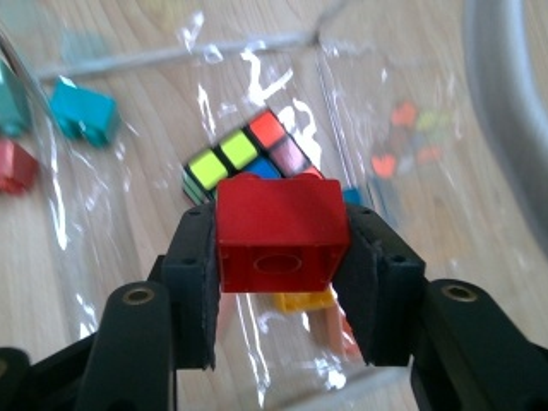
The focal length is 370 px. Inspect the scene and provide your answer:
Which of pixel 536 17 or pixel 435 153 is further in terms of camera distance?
pixel 536 17

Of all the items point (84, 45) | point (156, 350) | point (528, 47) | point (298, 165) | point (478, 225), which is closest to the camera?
point (156, 350)

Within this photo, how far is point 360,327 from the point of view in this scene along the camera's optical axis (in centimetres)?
8.2

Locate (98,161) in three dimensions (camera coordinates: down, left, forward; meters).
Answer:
(-0.027, 0.109, 0.223)

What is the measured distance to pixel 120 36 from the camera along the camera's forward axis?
0.241 metres

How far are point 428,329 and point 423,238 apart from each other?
219 mm

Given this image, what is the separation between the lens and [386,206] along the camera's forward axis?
27.0cm

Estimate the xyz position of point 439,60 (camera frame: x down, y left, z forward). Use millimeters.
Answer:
(-116, -131, 306)

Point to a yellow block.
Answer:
(303,300)

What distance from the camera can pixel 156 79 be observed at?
0.791ft

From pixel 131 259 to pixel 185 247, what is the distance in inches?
6.25

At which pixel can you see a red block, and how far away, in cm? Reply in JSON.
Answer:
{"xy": [279, 232], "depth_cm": 8.8}

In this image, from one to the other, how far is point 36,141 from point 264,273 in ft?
0.632

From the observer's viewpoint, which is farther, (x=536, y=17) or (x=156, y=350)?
(x=536, y=17)

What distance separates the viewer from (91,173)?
0.723 feet

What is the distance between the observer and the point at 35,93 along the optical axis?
216mm

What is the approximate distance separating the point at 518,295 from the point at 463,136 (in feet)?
0.412

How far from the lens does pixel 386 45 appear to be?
29.6cm

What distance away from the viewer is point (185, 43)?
0.251m
